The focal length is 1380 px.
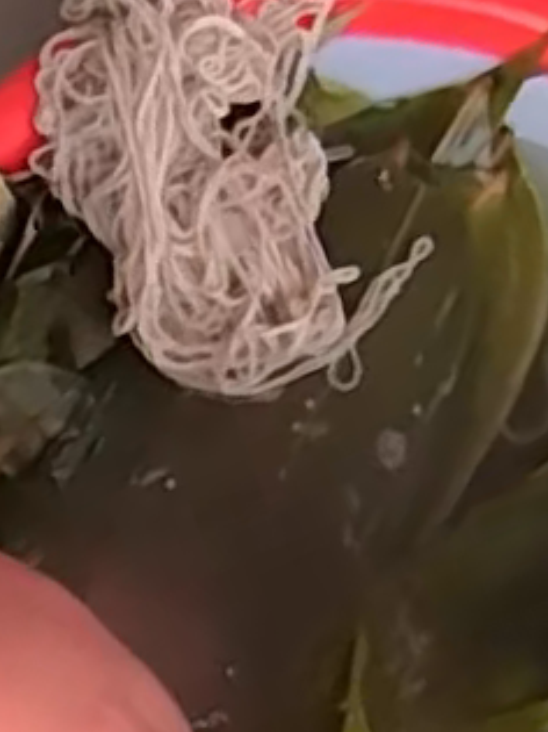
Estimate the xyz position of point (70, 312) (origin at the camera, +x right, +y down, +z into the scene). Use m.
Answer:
(-0.072, -0.019, 0.493)

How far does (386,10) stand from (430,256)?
93 millimetres

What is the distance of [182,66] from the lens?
44.4cm

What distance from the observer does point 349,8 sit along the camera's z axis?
1.605ft

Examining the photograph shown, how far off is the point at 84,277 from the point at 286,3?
0.121 m

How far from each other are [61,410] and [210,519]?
6.2cm

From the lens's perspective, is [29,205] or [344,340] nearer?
[29,205]

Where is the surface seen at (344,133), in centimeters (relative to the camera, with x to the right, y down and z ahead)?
(2.8, -9.1, 53.5)

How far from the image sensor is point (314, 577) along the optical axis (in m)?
0.473

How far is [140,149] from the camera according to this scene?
0.436 metres

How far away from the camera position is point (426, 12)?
1.621 feet

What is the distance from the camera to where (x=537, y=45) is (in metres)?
0.497

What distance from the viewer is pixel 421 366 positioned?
1.654 ft

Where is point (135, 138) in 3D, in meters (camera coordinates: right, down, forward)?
(-0.044, -0.072, 0.435)

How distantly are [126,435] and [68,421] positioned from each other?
0.020m

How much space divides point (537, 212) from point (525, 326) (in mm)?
47

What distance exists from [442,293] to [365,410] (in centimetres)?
5.4

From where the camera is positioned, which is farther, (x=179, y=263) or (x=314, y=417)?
(x=314, y=417)

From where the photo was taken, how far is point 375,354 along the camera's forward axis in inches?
19.81

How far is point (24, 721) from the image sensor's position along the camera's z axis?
0.938ft
